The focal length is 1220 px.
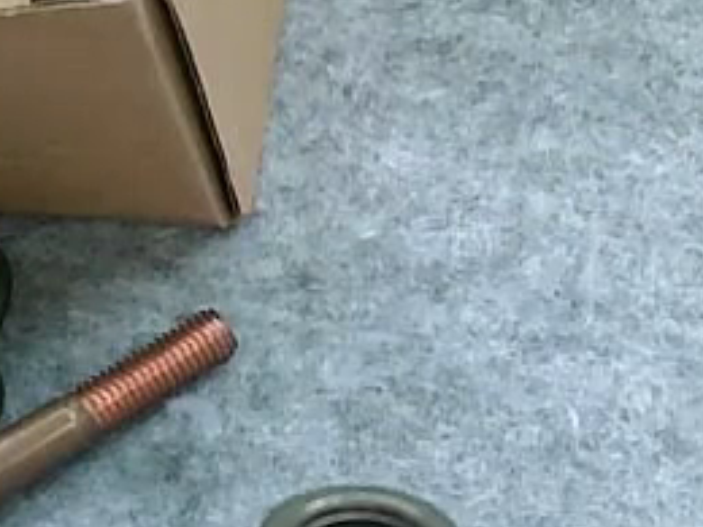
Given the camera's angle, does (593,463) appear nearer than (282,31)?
Yes

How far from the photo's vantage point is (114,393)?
8.01 inches

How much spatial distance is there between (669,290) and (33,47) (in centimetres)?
11.0

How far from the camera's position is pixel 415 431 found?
20.3cm

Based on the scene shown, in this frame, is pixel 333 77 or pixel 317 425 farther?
pixel 333 77

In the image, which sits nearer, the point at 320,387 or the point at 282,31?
the point at 320,387

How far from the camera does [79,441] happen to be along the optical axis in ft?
0.661

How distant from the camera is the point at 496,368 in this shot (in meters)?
0.207

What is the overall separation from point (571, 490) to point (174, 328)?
7.2 cm

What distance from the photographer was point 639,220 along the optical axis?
21.8 centimetres

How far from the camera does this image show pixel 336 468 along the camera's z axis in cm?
20.1

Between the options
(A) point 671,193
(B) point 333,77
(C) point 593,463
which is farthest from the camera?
(B) point 333,77

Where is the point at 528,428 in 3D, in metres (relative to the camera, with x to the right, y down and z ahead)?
(0.029, 0.027, 0.201)

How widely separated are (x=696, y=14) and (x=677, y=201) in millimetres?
43

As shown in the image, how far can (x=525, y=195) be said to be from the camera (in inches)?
8.79

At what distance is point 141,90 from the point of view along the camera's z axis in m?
0.191

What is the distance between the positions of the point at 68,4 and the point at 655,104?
111 millimetres

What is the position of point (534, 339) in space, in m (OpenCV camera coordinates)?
(0.031, 0.013, 0.209)

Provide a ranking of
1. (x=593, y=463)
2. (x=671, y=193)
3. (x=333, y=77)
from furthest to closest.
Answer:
(x=333, y=77), (x=671, y=193), (x=593, y=463)

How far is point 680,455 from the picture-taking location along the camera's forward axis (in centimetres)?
19.6

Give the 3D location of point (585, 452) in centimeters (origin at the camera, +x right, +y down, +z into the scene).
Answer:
(3.8, 3.1, 19.8)

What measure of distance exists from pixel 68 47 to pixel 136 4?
12 mm

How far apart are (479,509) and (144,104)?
0.082m
